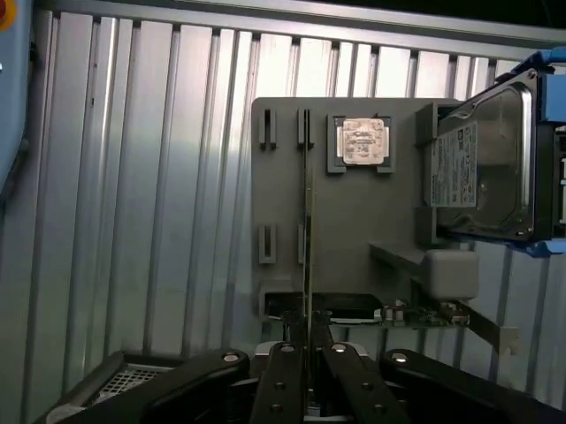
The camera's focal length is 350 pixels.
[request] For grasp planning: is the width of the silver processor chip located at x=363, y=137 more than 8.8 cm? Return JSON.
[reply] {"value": false}
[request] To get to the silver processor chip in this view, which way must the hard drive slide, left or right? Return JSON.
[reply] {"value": "left"}
